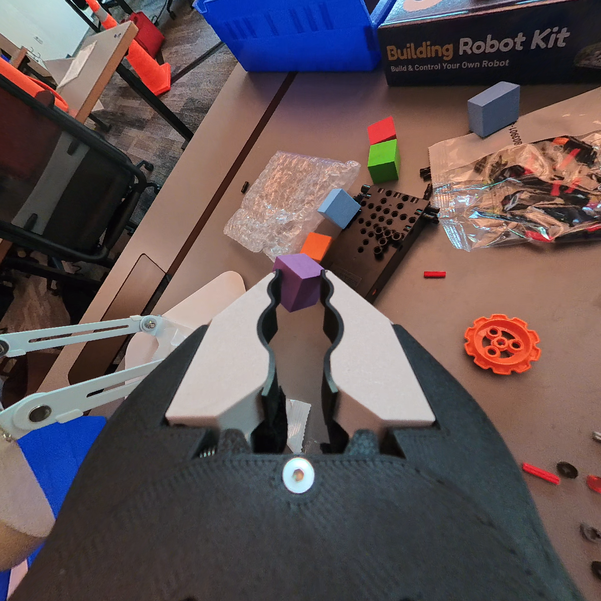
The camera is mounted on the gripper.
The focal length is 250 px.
**How far from the camera would you say the grey-blue cube located at <339, 211> is?**
About 226 mm from the camera.

**How far from the camera would you say the brown tabletop located at <422, 309> is?**
About 207 mm from the camera.

**How far from the camera would you say the small purple foam cube located at <298, 282> is?**
About 143 mm from the camera.

**How far from the camera would you say the green cube located at <383, 161> is?**
About 235 mm from the camera.

**How far from the camera would you say the black perforated plastic plate located at <378, 240> is?**
About 208 mm from the camera.

**How far from the camera would you say the small orange cube located at <316, 245> is?**
About 244 mm from the camera.

**Guess how far the red cube located at <381, 129> is from the lens.**
Close to 246 mm.

**How far away from the viewer does the orange toothed plastic wheel located at <501, 344> sit?**
I'd say 174 mm.

